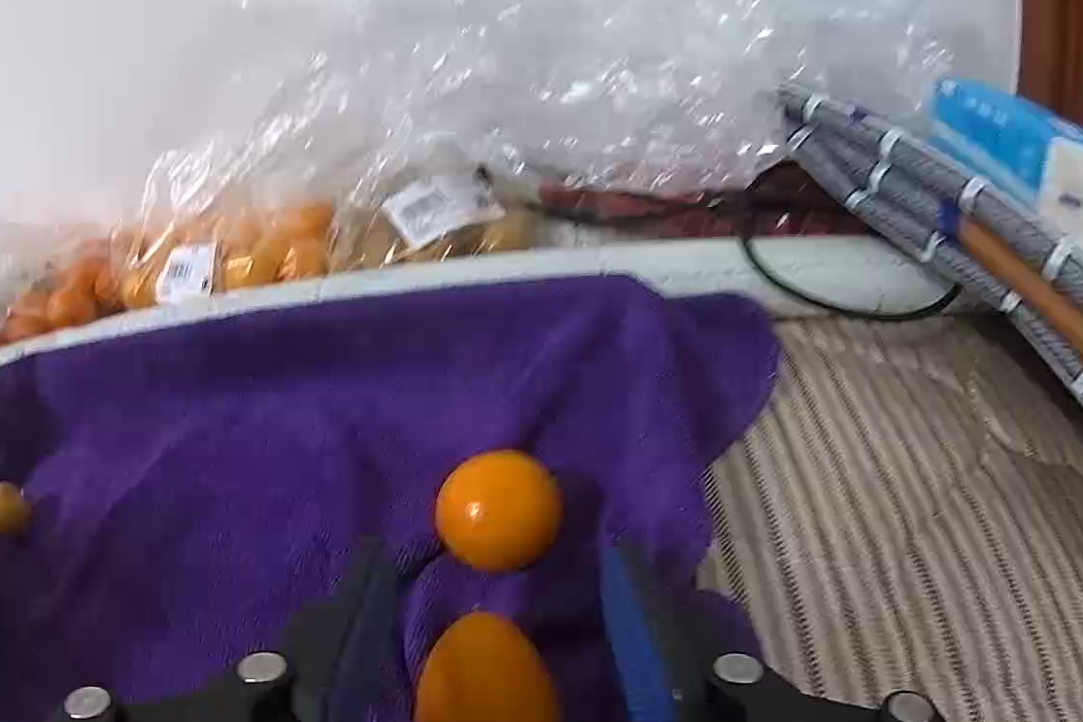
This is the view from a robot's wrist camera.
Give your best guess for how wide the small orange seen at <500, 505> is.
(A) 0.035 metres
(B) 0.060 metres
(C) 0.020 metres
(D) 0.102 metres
A
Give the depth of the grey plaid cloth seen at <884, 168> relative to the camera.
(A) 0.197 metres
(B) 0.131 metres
A
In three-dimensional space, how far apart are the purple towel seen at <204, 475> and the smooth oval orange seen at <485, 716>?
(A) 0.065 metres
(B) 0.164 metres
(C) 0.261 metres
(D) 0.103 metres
B
